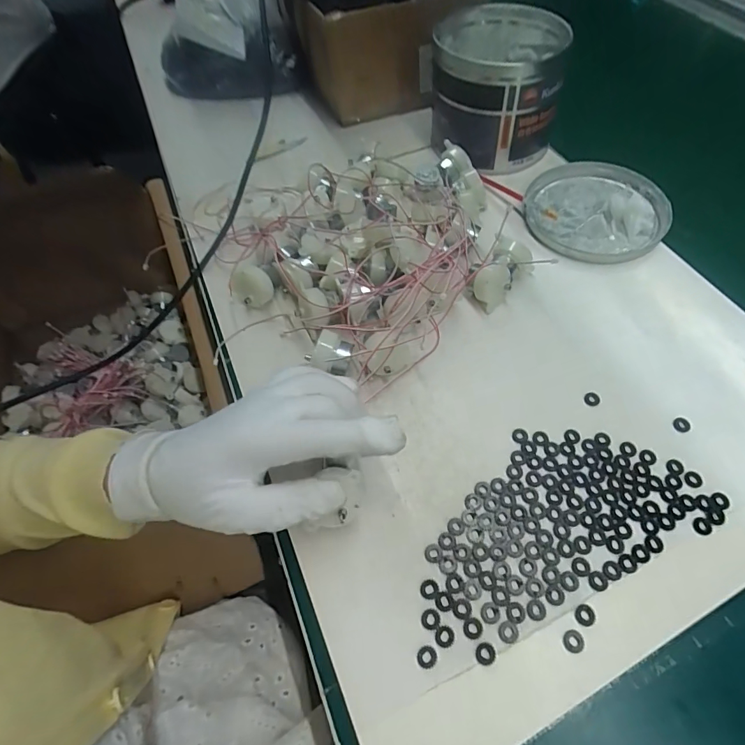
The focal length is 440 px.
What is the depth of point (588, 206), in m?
0.41
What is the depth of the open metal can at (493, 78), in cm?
45.6
